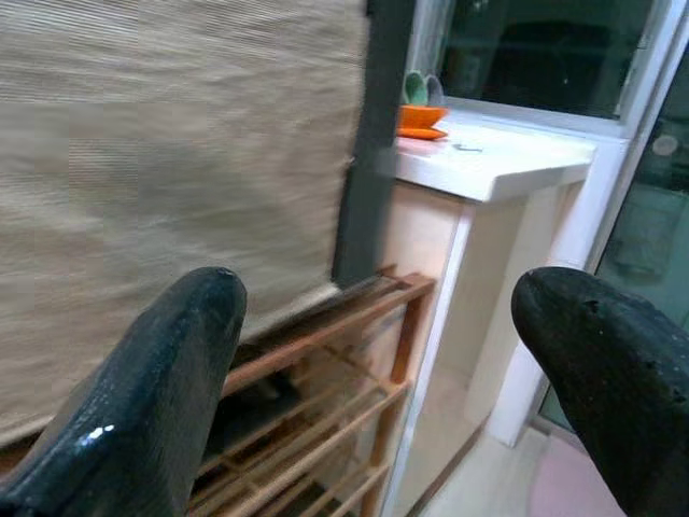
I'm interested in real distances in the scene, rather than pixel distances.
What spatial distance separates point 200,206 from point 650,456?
0.870 feet

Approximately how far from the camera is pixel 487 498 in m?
0.971

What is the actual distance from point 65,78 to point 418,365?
58.5 cm

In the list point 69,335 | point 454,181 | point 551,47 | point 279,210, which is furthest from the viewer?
point 551,47

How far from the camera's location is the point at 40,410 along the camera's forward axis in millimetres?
244

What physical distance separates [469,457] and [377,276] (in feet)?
2.517

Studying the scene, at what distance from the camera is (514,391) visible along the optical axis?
3.537ft

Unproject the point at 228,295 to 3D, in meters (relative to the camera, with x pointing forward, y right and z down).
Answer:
(0.090, -0.024, 0.009)

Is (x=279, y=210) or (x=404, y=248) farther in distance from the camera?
(x=404, y=248)

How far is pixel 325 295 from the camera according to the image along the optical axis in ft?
1.410

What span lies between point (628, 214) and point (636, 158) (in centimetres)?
17.1

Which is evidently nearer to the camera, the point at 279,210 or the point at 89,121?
the point at 89,121

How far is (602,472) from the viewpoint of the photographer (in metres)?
0.075

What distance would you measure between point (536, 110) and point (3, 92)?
102.6 cm

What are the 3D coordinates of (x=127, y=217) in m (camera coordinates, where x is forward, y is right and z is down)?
(0.247, -0.124, -0.021)

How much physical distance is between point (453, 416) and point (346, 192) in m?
0.630

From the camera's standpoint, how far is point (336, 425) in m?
0.613

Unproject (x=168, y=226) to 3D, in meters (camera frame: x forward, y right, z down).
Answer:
(0.268, -0.109, -0.017)

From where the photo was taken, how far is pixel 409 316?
63.2cm

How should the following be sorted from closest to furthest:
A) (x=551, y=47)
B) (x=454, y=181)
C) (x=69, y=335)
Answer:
(x=69, y=335), (x=454, y=181), (x=551, y=47)

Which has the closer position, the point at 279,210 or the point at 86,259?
the point at 86,259

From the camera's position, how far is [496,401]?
1106 mm

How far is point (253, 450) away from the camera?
0.531 meters
